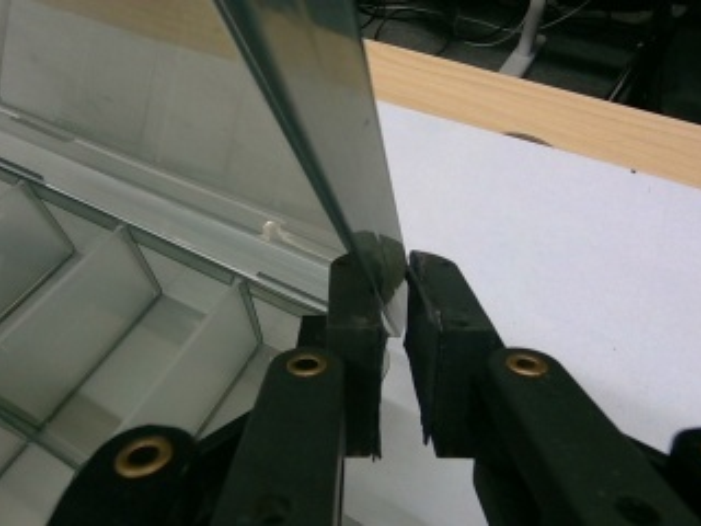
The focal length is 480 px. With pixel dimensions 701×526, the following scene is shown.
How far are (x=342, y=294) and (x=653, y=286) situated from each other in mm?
161

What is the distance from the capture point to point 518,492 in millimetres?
62

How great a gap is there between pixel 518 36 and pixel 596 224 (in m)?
1.598

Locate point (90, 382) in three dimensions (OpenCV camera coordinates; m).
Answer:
(-0.092, 0.042, 0.167)

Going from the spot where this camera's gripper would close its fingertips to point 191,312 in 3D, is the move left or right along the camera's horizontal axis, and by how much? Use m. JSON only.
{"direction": "left", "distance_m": 0.071}

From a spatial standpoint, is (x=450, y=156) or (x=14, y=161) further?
(x=450, y=156)

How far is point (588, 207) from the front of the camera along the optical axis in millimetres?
216

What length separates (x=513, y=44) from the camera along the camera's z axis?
1.522 meters

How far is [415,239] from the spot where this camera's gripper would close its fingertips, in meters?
0.099

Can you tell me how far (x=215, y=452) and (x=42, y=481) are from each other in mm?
124

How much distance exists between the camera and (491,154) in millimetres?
239

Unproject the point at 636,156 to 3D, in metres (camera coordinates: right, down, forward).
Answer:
(0.165, -0.061, 0.273)

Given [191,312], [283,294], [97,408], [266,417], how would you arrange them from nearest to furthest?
[266,417] → [283,294] → [97,408] → [191,312]

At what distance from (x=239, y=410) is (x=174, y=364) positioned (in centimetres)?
3.9

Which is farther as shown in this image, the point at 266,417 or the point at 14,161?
the point at 14,161

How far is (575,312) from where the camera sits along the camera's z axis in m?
0.183

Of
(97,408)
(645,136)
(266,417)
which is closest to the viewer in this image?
(266,417)

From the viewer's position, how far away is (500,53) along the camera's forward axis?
4.903 ft

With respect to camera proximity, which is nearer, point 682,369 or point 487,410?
point 487,410

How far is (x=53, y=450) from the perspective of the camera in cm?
15.3

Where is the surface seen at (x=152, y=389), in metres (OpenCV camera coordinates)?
(-0.052, 0.033, 0.124)

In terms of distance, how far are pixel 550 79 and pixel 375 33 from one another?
0.588 m

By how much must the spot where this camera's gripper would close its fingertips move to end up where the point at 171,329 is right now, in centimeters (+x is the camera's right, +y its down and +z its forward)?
(-7.7, 1.7, 6.8)

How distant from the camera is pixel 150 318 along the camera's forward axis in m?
0.183

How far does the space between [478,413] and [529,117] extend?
26.7 centimetres

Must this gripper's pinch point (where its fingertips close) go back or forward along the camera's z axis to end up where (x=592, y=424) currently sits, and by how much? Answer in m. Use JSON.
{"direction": "back", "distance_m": 0.054}

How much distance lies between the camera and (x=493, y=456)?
0.225 feet
